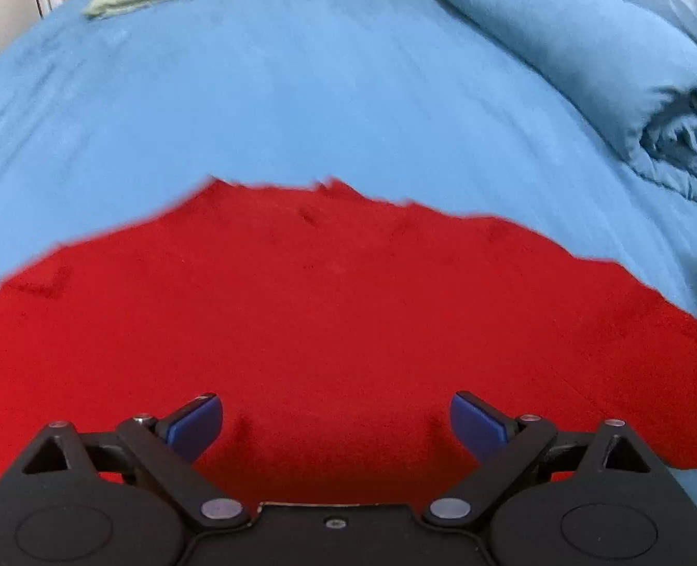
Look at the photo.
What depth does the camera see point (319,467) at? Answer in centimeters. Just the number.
16.7
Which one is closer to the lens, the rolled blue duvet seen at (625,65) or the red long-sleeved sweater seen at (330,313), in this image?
red long-sleeved sweater
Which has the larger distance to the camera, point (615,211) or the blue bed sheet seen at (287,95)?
blue bed sheet seen at (287,95)
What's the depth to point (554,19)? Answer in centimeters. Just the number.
36.2
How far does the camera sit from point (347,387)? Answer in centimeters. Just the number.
19.0
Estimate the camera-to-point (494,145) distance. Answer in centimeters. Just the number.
33.7
